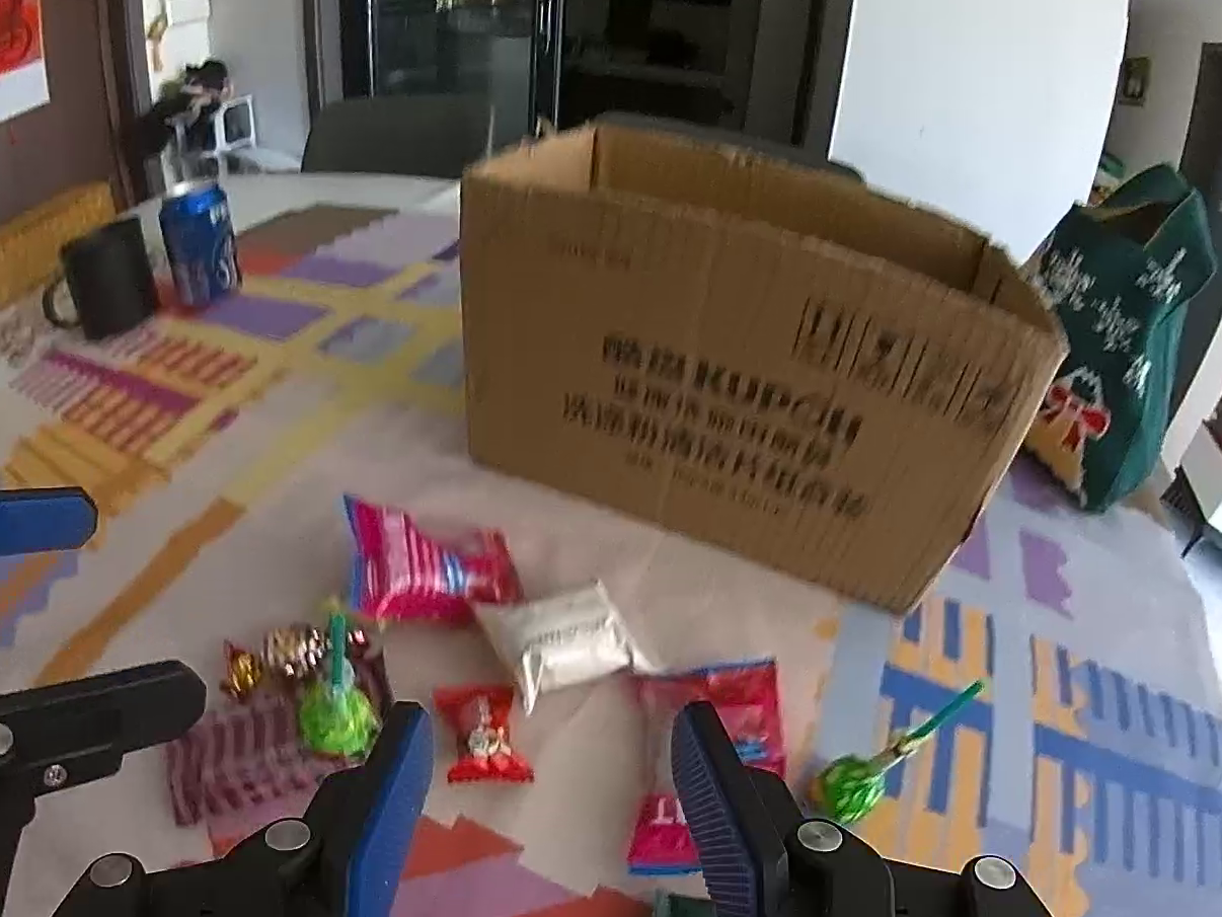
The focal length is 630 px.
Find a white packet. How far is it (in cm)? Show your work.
Pixel: (566, 636)
Edge pixels: (502, 662), (622, 617)
Size in the image = sqrt((622 - 502)^2 + (662 - 617)^2) = 128 px
True size: about 4.7 cm
Distance from the camera = focal length * true size / size in the image = 630 * 4.7 / 128 = 23.1 cm
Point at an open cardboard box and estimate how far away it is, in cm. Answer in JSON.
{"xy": [747, 358], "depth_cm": 20.6}
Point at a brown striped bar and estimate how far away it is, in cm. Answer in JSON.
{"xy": [230, 753], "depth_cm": 19.4}
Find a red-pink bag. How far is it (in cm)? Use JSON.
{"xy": [753, 708], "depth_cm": 21.0}
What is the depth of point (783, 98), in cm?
114.5
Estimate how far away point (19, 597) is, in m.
0.240
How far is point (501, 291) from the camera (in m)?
0.233
